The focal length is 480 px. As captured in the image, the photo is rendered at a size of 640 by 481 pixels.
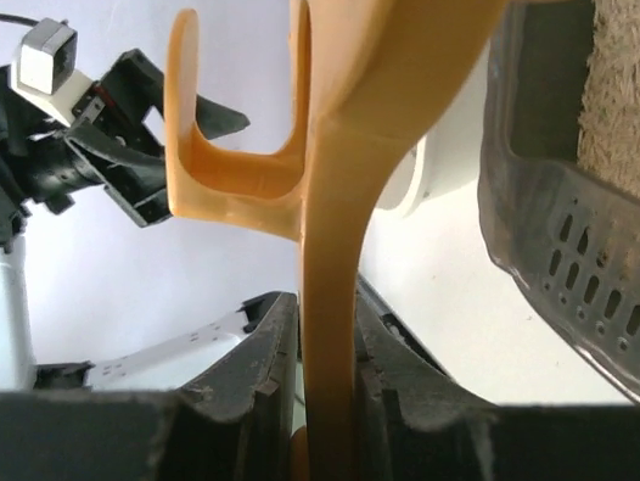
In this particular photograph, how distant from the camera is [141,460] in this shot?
0.031 meters

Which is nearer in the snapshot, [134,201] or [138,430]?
[138,430]

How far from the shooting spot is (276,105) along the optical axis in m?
0.807

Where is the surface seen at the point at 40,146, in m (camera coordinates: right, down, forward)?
(-0.253, -0.085, 0.434)

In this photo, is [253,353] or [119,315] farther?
[119,315]

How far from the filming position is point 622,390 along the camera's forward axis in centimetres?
17.3

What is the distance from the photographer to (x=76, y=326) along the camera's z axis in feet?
2.780

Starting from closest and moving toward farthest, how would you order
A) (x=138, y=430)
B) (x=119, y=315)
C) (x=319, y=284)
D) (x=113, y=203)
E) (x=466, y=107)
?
(x=138, y=430) < (x=319, y=284) < (x=466, y=107) < (x=113, y=203) < (x=119, y=315)

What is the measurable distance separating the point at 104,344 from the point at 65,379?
13.26 inches

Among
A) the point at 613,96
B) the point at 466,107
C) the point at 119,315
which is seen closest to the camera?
the point at 613,96

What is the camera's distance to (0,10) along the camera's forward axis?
642 mm

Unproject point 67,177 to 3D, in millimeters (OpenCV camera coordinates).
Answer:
(-231, -58, 437)

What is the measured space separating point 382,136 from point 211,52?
0.752m

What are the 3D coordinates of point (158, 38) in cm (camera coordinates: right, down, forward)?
(-24.0, -30.1, 71.2)

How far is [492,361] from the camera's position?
14.58 inches

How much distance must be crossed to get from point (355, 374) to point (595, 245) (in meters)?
0.137

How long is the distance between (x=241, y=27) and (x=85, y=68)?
0.238 metres

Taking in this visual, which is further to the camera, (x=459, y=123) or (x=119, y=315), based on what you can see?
(x=119, y=315)

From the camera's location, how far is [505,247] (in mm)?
216

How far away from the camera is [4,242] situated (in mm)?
448

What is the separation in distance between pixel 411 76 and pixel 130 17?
75.6 centimetres

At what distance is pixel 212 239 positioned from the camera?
2.842ft

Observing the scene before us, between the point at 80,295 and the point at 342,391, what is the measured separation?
857 mm
